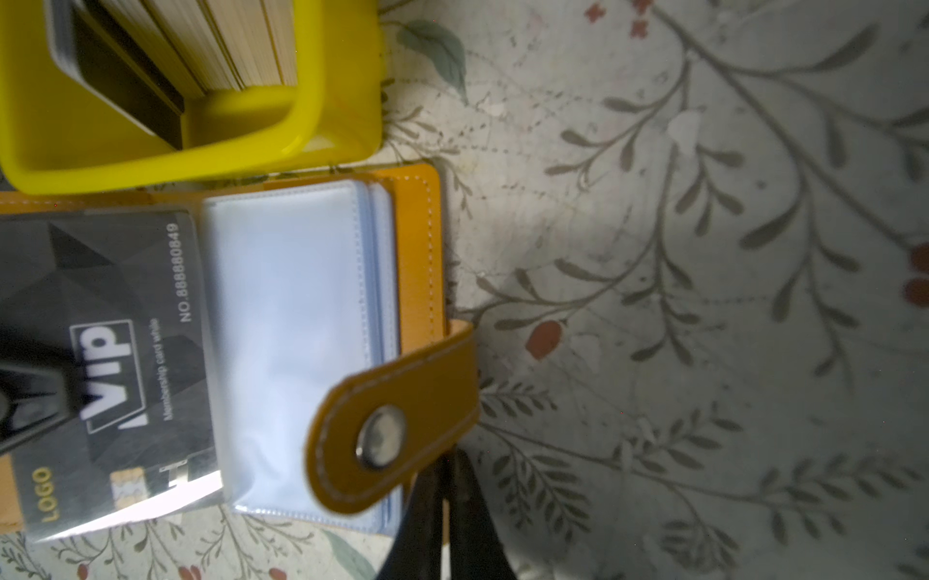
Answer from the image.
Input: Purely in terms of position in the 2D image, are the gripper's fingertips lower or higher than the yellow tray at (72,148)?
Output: Lower.
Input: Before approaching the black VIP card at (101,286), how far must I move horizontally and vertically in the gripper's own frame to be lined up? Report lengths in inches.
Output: Left: 3.8 inches, then up: 1.8 inches.
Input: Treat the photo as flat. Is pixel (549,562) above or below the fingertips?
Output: Below.
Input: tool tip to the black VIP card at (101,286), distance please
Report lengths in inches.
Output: 4.3 inches.
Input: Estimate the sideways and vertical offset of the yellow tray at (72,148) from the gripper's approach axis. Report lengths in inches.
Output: Left: 4.0 inches, then up: 3.1 inches.
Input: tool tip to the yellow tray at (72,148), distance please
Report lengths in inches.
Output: 5.2 inches.
